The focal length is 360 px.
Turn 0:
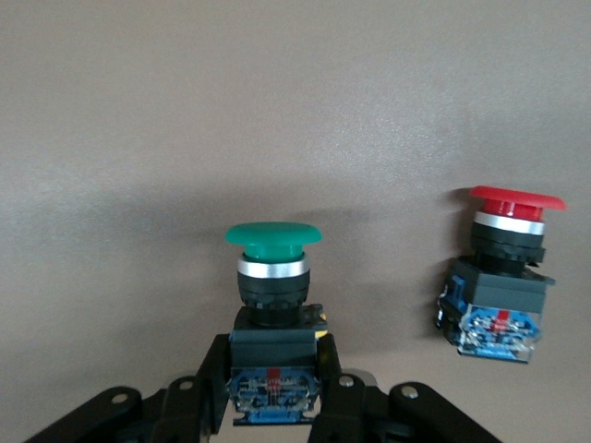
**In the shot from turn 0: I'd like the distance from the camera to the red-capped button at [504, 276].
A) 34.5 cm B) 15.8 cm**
B)

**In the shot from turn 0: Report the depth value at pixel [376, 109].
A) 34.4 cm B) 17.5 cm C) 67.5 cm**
B)

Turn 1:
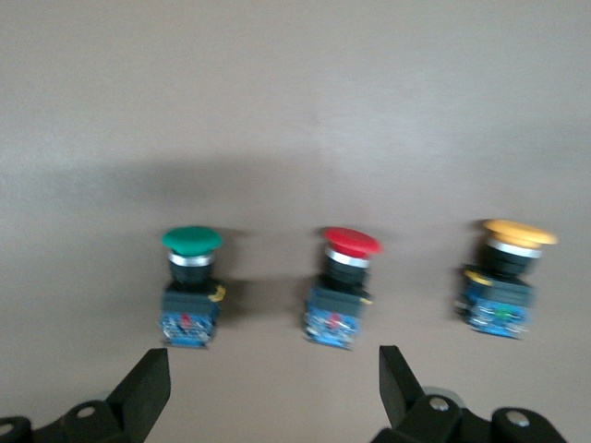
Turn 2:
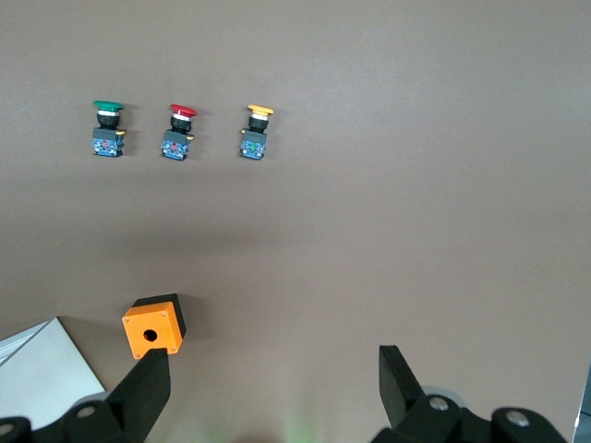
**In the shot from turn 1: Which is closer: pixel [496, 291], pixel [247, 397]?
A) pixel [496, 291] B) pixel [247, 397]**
A)

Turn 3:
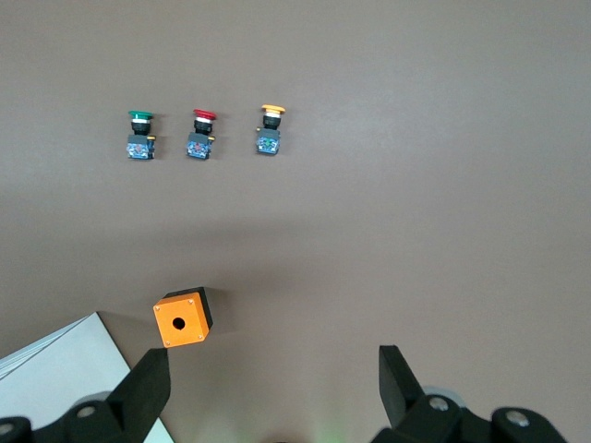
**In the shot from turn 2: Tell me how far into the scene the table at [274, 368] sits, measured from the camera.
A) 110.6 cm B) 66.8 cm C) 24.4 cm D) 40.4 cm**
B)

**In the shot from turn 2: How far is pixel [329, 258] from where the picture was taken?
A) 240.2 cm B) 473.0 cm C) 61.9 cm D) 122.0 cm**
C)

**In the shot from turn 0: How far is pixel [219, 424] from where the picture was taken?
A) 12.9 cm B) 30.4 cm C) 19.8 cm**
A)

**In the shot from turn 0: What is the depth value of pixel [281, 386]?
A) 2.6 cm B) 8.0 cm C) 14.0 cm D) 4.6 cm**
C)

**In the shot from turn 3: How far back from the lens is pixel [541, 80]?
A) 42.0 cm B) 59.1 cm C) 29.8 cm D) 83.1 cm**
B)

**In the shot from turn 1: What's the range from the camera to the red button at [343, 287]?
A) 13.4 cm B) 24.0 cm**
B)

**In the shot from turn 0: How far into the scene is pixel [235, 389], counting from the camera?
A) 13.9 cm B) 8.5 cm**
A)

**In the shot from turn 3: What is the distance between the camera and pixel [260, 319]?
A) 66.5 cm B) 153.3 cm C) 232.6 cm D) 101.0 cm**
A)

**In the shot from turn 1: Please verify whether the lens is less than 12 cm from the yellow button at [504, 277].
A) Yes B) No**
B)

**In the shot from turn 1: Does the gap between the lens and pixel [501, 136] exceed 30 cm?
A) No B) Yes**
A)

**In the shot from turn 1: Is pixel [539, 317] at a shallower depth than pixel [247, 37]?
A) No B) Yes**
A)

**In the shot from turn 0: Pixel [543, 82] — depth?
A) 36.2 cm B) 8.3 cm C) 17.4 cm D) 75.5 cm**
C)

